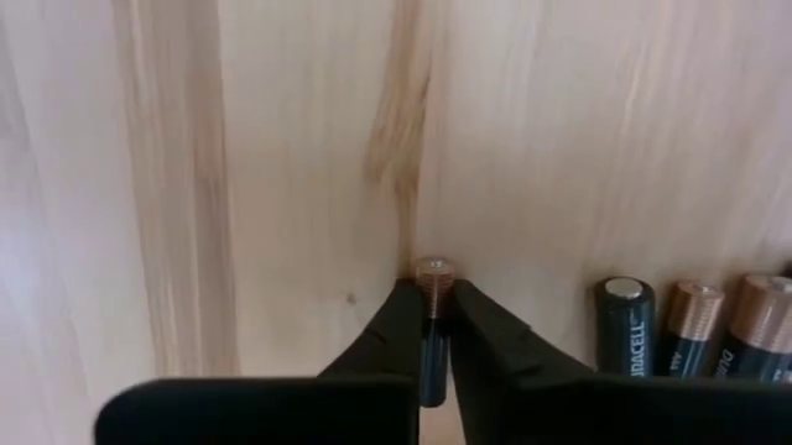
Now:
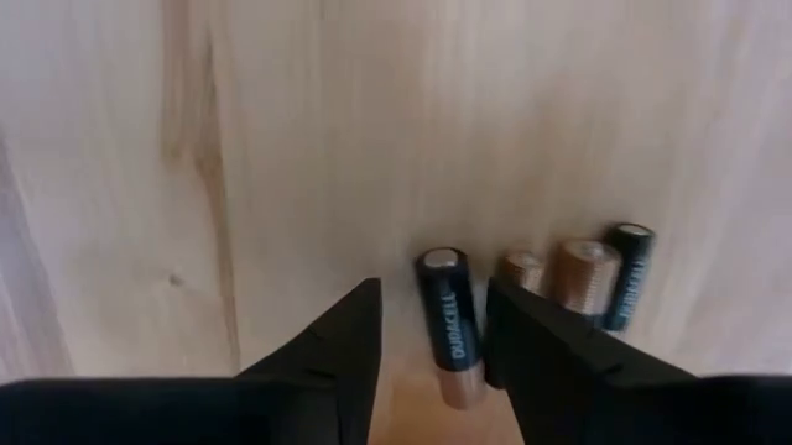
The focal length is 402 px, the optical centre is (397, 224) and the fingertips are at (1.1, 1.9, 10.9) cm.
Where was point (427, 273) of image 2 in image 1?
[607, 300]
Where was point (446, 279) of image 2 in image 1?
[632, 309]
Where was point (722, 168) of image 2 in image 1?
out of view
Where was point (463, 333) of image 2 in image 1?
[646, 365]
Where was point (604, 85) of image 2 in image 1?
out of view
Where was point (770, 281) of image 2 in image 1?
out of view
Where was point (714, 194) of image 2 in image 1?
out of view
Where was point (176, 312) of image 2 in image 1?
[346, 331]
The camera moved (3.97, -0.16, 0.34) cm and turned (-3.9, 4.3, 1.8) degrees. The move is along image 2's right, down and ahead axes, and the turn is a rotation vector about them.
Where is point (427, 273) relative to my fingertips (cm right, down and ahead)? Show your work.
Same point in image 1: (607, 300)
Lens distortion: small
Corrected for the turn = (607, 300) rotated by (3.9, -4.3, -1.8) degrees = (570, 264)
Shift in x = 570 - 427 = 143 px
Pixels from centre = 570 - 397 = 173 px
Depth = (focal length * move right - pixels from centre * move ahead) / shift = (402 * 3.97 - 173 * 0.34) / 143 = (1595.94 - 58.82) / 143 = 1537.12 / 143 = 10.7 cm
Right of the camera = (x - centre x) * depth / focal length = (427 - 397) * 10.7 / 402 = 0.8 cm
Down from the camera = (y - centre y) * depth / focal length = (273 - 224) * 10.7 / 402 = 1.3 cm
From the fingertips = (right, down, depth) - fingertips = (0.8, 1.3, 10.7) - (1.1, 1.9, 10.9) = (-0.3, -0.6, -0.2) cm
Between the fingers? yes
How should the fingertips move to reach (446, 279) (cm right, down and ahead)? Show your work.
Same point in image 1: (632, 309)
Lens distortion: small
Corrected for the turn = (632, 309) rotated by (3.9, -4.3, -1.8) degrees = (593, 271)
Shift in x = 593 - 446 = 147 px
Pixels from centre = 593 - 397 = 196 px
Depth = (focal length * move right - pixels from centre * move ahead) / shift = (402 * 3.97 - 196 * 0.34) / 147 = (1595.94 - 66.64) / 147 = 1529.3 / 147 = 10.4 cm
Right of the camera = (x - centre x) * depth / focal length = (446 - 397) * 10.4 / 402 = 1.3 cm
Down from the camera = (y - centre y) * depth / focal length = (279 - 224) * 10.4 / 402 = 1.4 cm
From the fingertips = (right, down, depth) - fingertips = (1.3, 1.4, 10.4) - (1.1, 1.9, 10.9) = (0.2, -0.5, -0.5) cm
Between the fingers? yes
